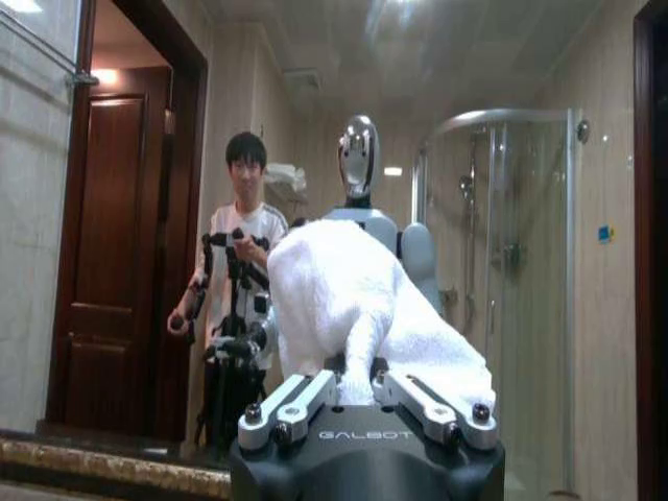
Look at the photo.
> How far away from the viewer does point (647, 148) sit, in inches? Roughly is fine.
57 in
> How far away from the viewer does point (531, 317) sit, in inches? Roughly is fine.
88 in
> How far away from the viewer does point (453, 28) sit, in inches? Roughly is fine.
79 in
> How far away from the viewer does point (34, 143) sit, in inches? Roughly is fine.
44 in
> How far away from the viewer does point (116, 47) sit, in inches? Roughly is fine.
77 in
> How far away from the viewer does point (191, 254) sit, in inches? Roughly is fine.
75 in
